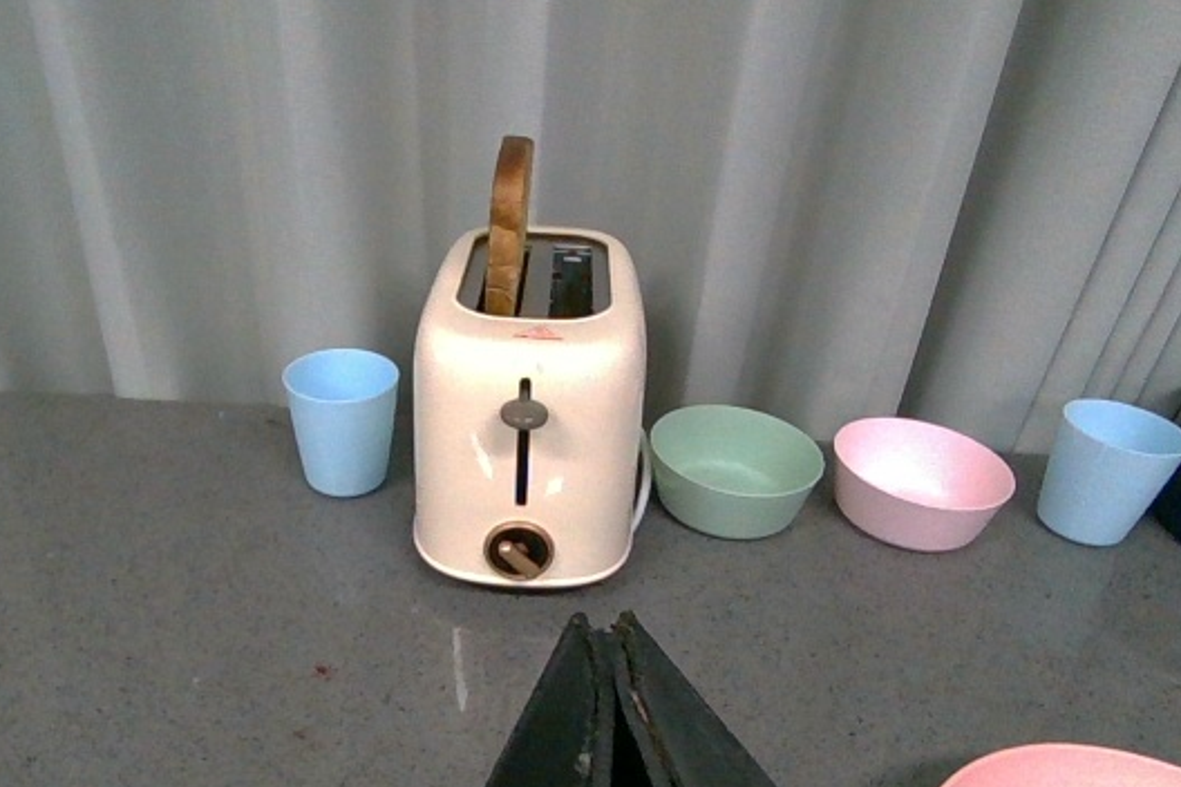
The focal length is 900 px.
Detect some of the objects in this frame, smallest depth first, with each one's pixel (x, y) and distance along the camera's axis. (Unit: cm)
1. cream toaster: [533, 470]; 48.4 cm
2. brown bread slice: [513, 173]; 48.8 cm
3. light blue cup: [341, 401]; 57.9 cm
4. pink plastic bowl: [909, 484]; 67.1 cm
5. green bowl: [721, 470]; 68.0 cm

